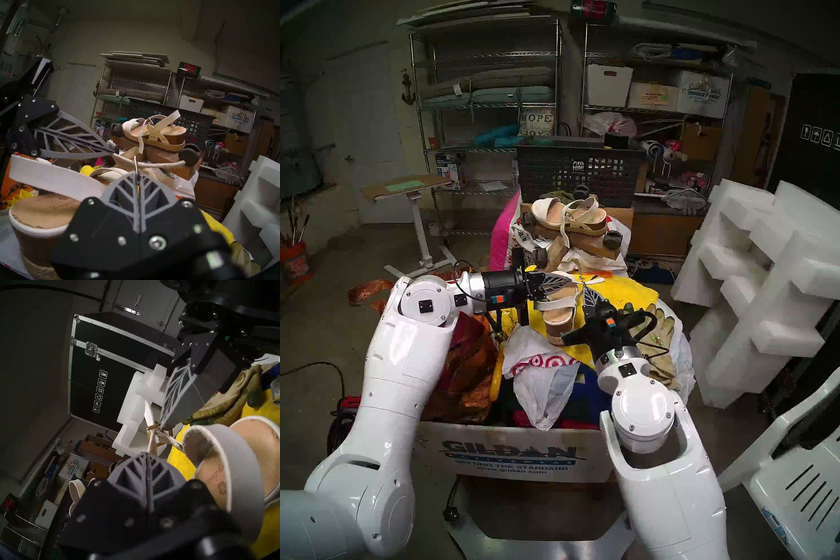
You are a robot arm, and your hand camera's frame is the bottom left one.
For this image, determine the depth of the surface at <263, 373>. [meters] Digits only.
0.196
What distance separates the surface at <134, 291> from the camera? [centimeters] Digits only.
222.7
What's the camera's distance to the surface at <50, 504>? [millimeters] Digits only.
1552
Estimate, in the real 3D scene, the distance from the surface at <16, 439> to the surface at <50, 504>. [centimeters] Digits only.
156.5
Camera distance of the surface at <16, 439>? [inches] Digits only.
90.5
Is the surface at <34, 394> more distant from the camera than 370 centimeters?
No.
